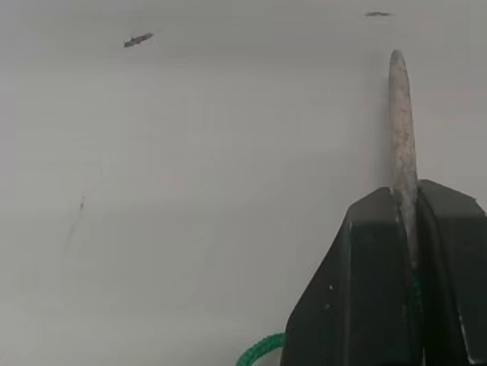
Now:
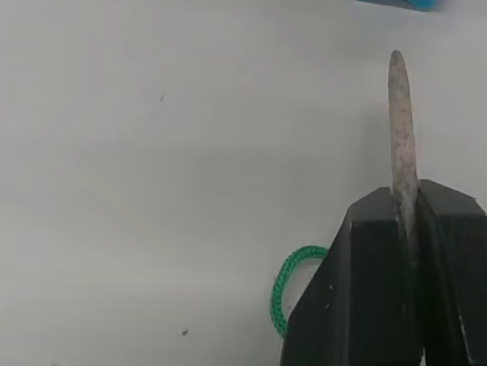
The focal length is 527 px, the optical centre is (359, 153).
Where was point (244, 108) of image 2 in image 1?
[189, 206]
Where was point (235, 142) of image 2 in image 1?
[183, 251]
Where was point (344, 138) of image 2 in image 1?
[316, 222]
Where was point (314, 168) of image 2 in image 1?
[285, 269]
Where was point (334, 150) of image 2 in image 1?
[305, 240]
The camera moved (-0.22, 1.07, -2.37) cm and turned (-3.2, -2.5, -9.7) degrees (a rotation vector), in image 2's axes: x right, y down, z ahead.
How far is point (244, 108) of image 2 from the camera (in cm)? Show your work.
In image 1: (189, 206)
Lens distortion: small
Corrected for the turn = (189, 206) rotated by (3.2, 2.5, 9.7) degrees = (210, 149)
Shift in y = 149 − 108 = 41 px
Pixels from centre = 149 − 153 = -4 px
Depth = (focal length × move down − pixels from centre × move ahead) / shift = (527 × 1.07 − (-4) × (-2.37)) / 41 = (563.89 − 9.48) / 41 = 554.41 / 41 = 13.5 cm
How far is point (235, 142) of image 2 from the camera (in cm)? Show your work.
In image 1: (183, 251)
Lens distortion: small
Corrected for the turn = (183, 251) rotated by (3.2, 2.5, 9.7) degrees = (198, 191)
Shift in y = 191 − 142 = 49 px
Pixels from centre = 191 − 153 = 38 px
Depth = (focal length × move down − pixels from centre × move ahead) / shift = (527 × 1.07 − 38 × (-2.37)) / 49 = (563.89 − (-90.06)) / 49 = 653.95 / 49 = 13.3 cm
